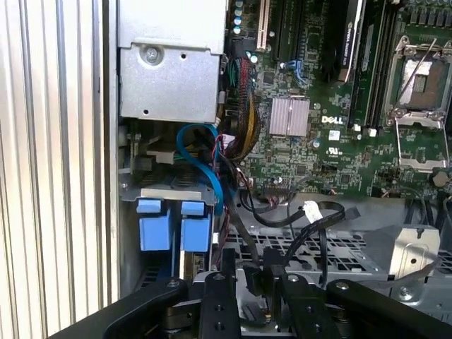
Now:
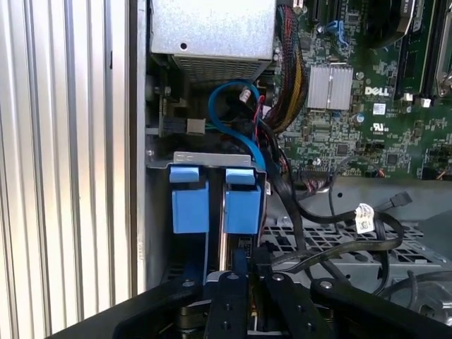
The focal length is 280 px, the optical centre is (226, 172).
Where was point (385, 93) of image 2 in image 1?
[340, 122]
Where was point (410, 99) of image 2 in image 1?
[358, 129]
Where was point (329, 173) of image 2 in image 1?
[289, 190]
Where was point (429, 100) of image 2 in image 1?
[375, 130]
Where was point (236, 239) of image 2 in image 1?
[191, 255]
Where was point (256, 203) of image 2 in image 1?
[206, 229]
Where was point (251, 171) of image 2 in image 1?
[202, 203]
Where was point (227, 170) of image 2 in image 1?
[183, 203]
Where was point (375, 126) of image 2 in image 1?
[330, 150]
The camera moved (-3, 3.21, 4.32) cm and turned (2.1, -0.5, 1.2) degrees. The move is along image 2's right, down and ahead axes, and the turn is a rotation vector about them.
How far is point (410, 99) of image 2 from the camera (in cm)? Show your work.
In image 1: (358, 129)
Lens distortion: small
Without the rotation = (358, 129) rotated by (-2.1, 0.5, -1.2) degrees = (359, 137)
Disparity in x = 359 - 410 = -51 px
Pixels from centre = 359 - 226 = 133 px
Depth = (focal length * move right - pixels from centre * move ahead) / disparity = (280 * (-3) - 133 * 4.32) / (-51) = (-840 - 574.56) / (-51) = -1414.56 / (-51) = 27.7 cm
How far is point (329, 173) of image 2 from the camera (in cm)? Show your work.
In image 1: (289, 190)
Lens distortion: small
Without the rotation = (289, 190) rotated by (-2.1, 0.5, -1.2) degrees = (292, 199)
Disparity in x = 292 - 329 = -37 px
Pixels from centre = 292 - 226 = 66 px
Depth = (focal length * move right - pixels from centre * move ahead) / disparity = (280 * (-3) - 66 * 4.32) / (-37) = (-840 - 285.12) / (-37) = -1125.12 / (-37) = 30.4 cm
